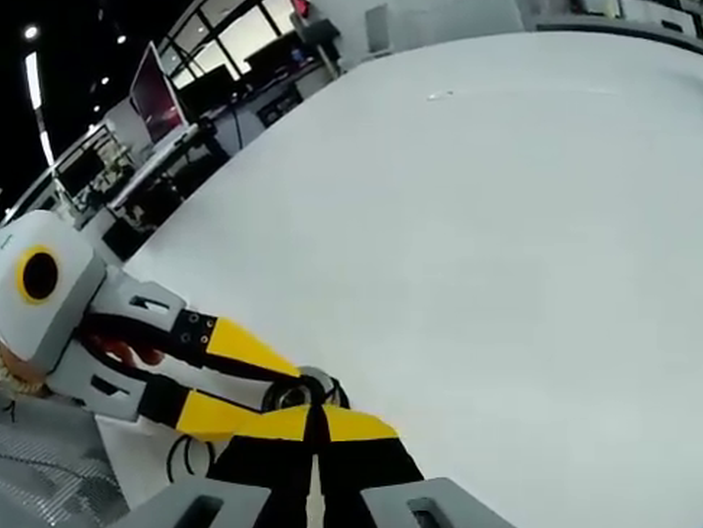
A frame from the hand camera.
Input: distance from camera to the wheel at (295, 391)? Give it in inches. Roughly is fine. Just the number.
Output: 5
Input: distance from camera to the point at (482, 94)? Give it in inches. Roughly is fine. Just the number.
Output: 14
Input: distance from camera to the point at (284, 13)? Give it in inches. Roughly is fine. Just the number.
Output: 99
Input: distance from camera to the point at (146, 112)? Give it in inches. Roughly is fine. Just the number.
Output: 25
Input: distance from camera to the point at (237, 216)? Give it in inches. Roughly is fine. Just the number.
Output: 15
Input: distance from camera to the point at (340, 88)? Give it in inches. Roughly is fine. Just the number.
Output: 29
